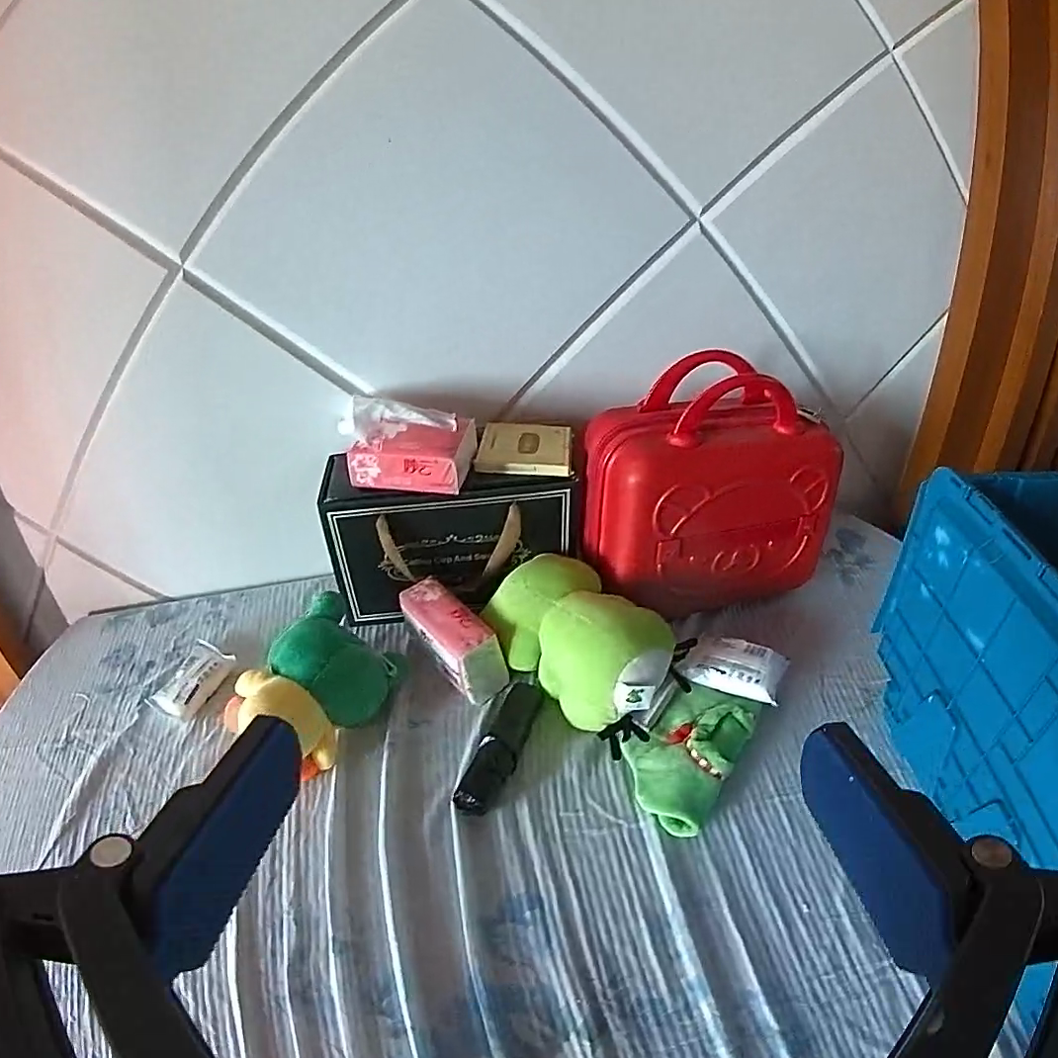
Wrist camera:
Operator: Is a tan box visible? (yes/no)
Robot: Yes.
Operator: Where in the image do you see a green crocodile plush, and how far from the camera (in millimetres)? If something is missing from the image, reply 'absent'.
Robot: x=686, y=760, 533 millimeters
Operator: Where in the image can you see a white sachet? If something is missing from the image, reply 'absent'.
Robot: x=731, y=666
